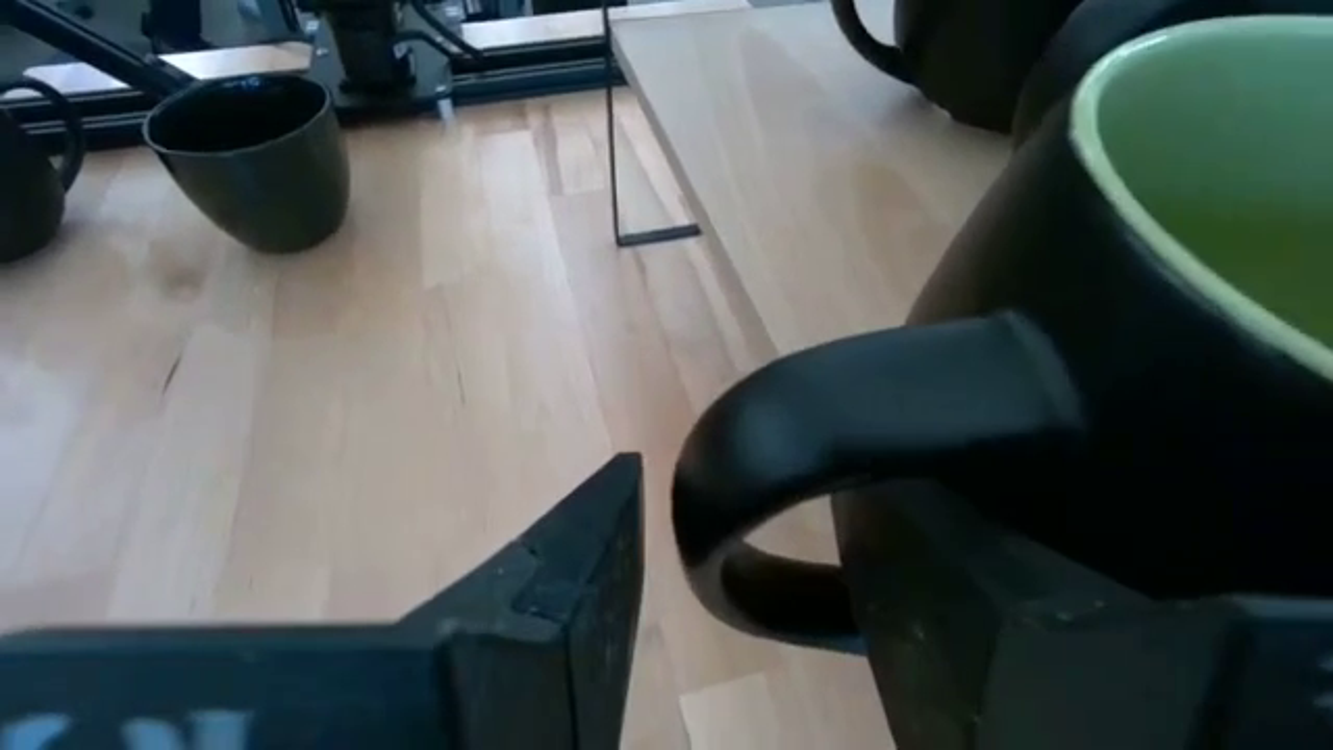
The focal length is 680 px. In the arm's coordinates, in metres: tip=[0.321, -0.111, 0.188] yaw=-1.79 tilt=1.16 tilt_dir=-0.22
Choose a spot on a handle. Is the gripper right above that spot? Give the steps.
Handle: at (942, 403)
Spot straight below the gripper: (732, 491)
Error right in the picture ≈ 0.026 m
Error up in the picture ≈ -0.003 m
Picture right, in the arm's axes = (cos(yaw), sin(yaw)) = (cos(-1.79), sin(-1.79)) = (-0.217, -0.976)
Picture up, in the arm's axes = (-sin(yaw), cos(yaw)) = (0.976, -0.217)
Move = error right · picture right + error up · picture up = 0.026 · (-0.217, -0.976) + (-0.003) · (0.976, -0.217) = (-0.009, -0.025) m
New position = tip + move = (0.321, -0.111) + (-0.009, -0.025) = (0.312, -0.136) m
Distance to move = √((-0.009)² + (-0.025)²) = 0.027 m
Lined up (within 0.02 m)? 0.027 ≥ 0.02, so no
